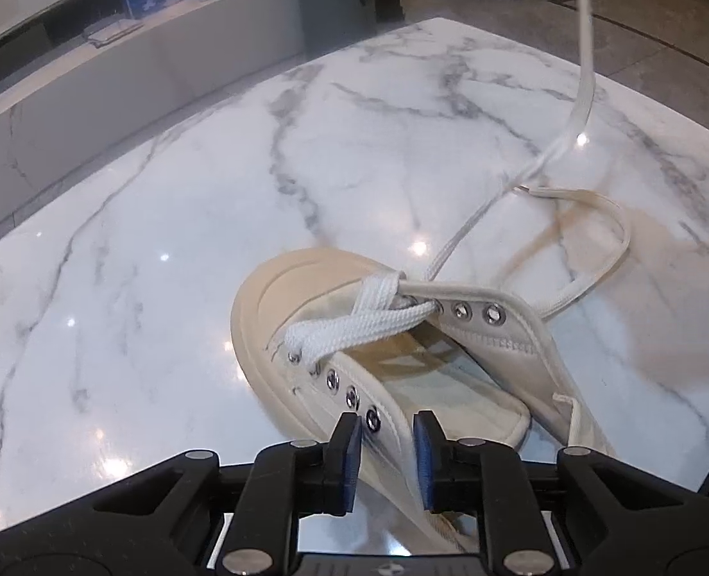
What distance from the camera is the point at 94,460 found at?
255mm

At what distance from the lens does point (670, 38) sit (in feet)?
5.187

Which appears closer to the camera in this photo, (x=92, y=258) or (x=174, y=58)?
(x=92, y=258)

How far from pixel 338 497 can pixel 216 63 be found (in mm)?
1563

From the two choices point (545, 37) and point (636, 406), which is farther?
point (545, 37)

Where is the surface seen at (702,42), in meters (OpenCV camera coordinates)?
(1.607, -1.194, 1.589)

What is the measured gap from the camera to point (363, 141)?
0.429 m

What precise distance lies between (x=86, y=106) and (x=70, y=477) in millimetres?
1312

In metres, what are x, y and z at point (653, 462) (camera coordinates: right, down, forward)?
(0.164, 0.096, 0.215)

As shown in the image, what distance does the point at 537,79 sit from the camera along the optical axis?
49.1 cm

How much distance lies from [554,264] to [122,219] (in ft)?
1.209

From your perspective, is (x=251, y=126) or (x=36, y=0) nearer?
(x=251, y=126)

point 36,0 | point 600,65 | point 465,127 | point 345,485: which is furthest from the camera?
point 600,65

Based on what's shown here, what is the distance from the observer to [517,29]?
1.585 metres

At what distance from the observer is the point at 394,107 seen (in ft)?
1.531

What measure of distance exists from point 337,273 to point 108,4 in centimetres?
163.8

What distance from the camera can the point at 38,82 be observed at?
1109 millimetres

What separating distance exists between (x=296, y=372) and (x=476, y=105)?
36.3 centimetres

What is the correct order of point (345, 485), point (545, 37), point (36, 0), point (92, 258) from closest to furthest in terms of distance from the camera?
1. point (345, 485)
2. point (92, 258)
3. point (36, 0)
4. point (545, 37)

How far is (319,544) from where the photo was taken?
0.703 feet

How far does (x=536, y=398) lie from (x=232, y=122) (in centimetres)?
42.5

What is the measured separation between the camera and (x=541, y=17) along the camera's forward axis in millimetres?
1683

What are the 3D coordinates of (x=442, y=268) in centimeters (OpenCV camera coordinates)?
(5.9, -1.3, 32.1)
